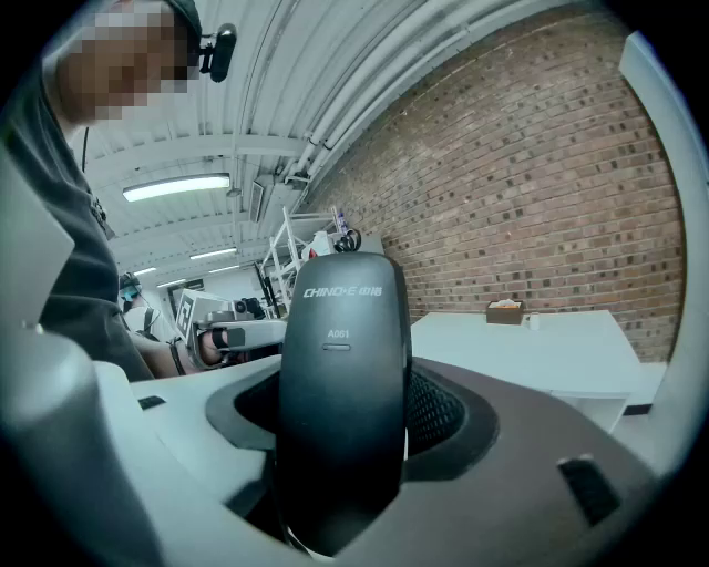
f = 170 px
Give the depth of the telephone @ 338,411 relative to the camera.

The camera sees the telephone @ 338,411 at a depth of 2.8 in.

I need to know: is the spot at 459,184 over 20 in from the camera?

yes

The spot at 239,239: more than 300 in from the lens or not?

no

